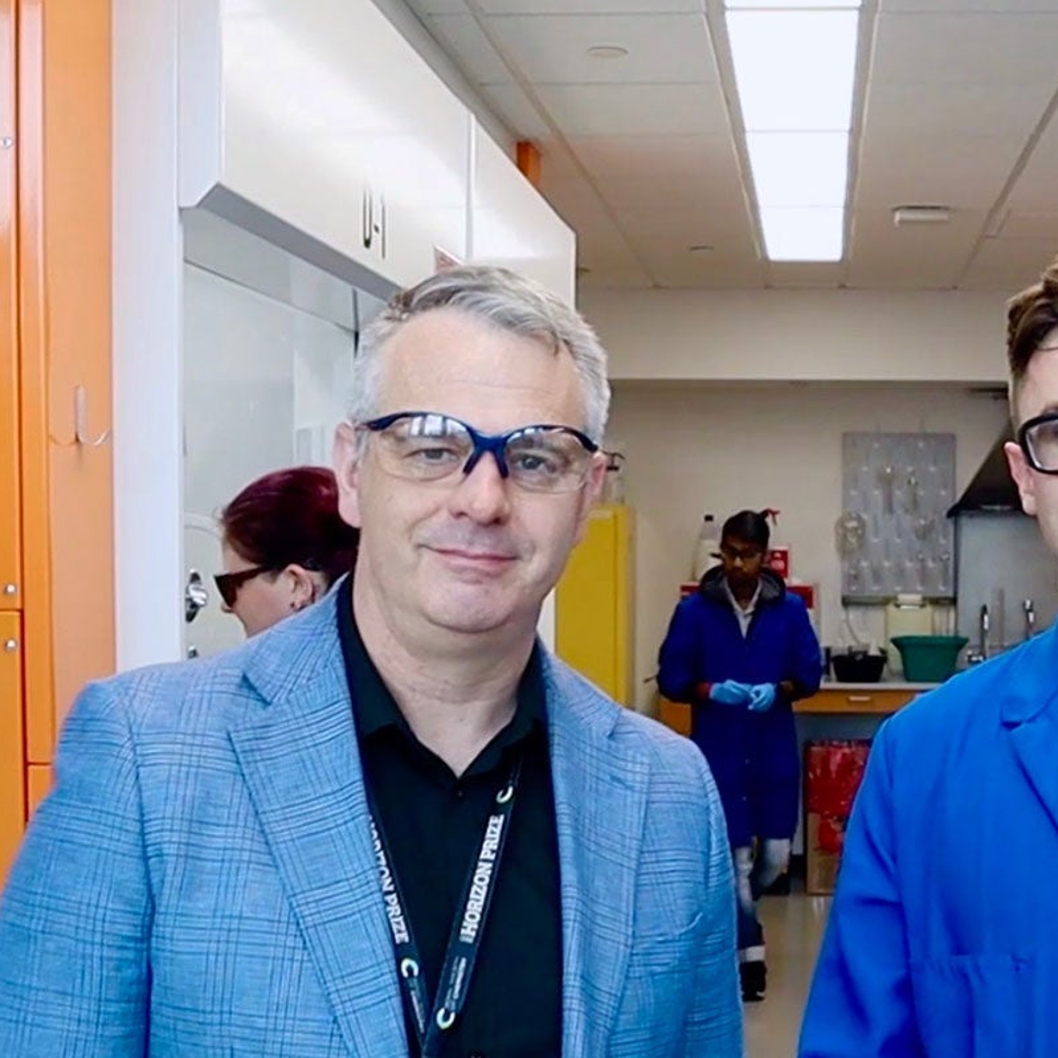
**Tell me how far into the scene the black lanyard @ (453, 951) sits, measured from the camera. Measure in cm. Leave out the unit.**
97.9

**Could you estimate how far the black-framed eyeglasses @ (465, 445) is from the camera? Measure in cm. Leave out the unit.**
97.4

